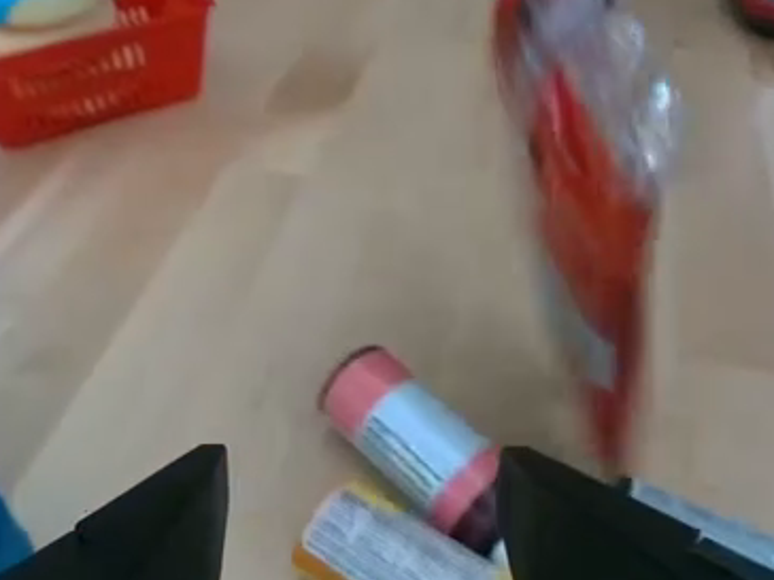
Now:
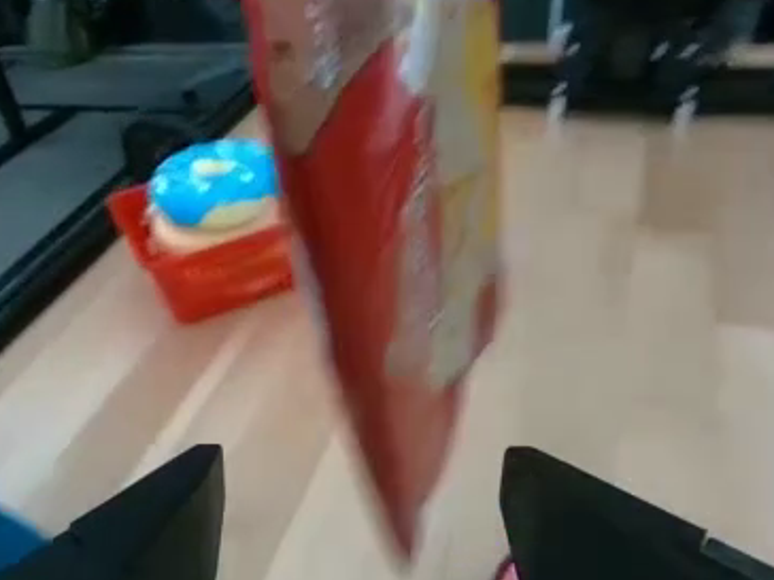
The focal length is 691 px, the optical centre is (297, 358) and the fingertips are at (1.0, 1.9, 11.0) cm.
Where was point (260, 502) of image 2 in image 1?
[68, 337]
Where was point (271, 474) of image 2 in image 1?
[85, 307]
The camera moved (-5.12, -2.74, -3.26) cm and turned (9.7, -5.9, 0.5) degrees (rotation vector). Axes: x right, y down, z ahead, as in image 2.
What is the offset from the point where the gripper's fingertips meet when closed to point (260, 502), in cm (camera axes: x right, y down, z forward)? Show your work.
In image 1: (68, 337)
Lens distortion: small
Corrected for the turn = (68, 337) rotated by (-9.7, 5.9, -0.5) degrees = (143, 455)
Shift in x = 143 − 260 = -117 px
Pixels from centre = 143 − 297 = -154 px
Depth = (focal length × move right − pixels from centre × move ahead) ÷ shift = (691 × (-5.12) − (-154) × (-3.26)) ÷ (-117) = (-3537.92 − 502.04) ÷ (-117) = -4039.96 ÷ (-117) = 34.5 cm
Right of the camera = (x − centre x) × depth ÷ focal length = (260 − 297) × 34.5 ÷ 691 = -1.8 cm
Down from the camera = (y − centre y) × depth ÷ focal length = (502 − 358) × 34.5 ÷ 691 = 7.2 cm
Offset = (right, down, depth) − fingertips = (-1.8, 7.2, 34.5) − (1.0, 1.9, 11.0) = (-2.8, 5.3, 23.5) cm
Is that point where the fingertips would close? no
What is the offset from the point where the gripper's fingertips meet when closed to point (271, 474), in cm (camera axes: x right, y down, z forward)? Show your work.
In image 1: (85, 307)
Lens distortion: small
Corrected for the turn = (85, 307) rotated by (-9.7, 5.9, -0.5) degrees = (161, 426)
Shift in x = 161 − 271 = -110 px
Pixels from centre = 161 − 297 = -136 px
Depth = (focal length × move right − pixels from centre × move ahead) ÷ shift = (691 × (-5.12) − (-136) × (-3.26)) ÷ (-110) = (-3537.92 − 443.36) ÷ (-110) = -3981.28 ÷ (-110) = 36.2 cm
Right of the camera = (x − centre x) × depth ÷ focal length = (271 − 297) × 36.2 ÷ 691 = -1.4 cm
Down from the camera = (y − centre y) × depth ÷ focal length = (474 − 358) × 36.2 ÷ 691 = 6.1 cm
Offset = (right, down, depth) − fingertips = (-1.4, 6.1, 36.2) − (1.0, 1.9, 11.0) = (-2.4, 4.2, 25.2) cm
Is that point where the fingertips would close? no
